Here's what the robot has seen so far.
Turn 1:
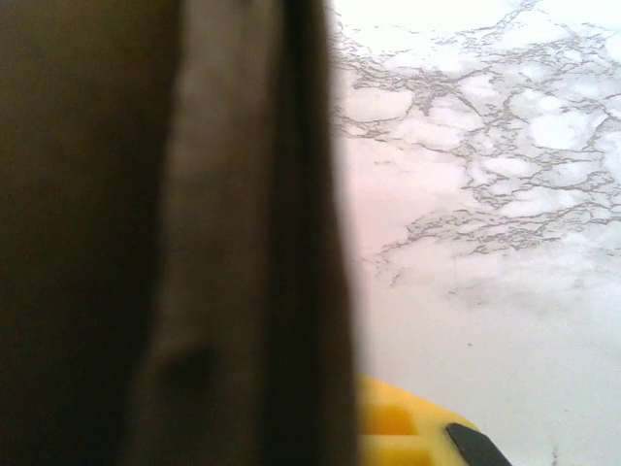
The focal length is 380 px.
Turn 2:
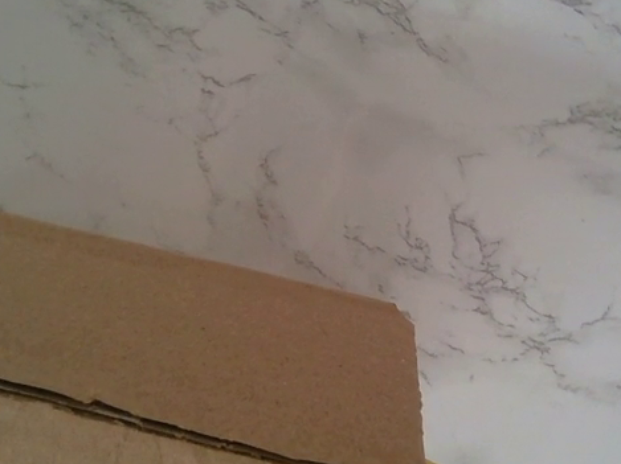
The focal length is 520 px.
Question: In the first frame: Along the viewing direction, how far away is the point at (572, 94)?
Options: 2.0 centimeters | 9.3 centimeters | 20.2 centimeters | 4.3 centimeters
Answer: 20.2 centimeters

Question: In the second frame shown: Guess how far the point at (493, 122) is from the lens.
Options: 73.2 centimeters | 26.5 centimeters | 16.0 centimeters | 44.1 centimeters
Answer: 26.5 centimeters

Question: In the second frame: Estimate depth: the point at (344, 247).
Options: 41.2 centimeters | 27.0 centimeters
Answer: 27.0 centimeters

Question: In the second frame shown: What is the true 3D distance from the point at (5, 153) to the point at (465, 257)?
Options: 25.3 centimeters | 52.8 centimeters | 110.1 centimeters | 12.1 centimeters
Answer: 25.3 centimeters

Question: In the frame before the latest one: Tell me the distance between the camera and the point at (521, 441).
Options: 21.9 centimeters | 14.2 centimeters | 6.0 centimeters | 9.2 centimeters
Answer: 14.2 centimeters

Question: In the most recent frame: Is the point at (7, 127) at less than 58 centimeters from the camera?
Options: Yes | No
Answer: Yes

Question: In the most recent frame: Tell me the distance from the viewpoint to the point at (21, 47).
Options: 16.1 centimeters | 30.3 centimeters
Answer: 30.3 centimeters

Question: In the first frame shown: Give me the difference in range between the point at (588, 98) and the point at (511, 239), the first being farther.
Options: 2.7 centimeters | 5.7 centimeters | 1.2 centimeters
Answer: 2.7 centimeters

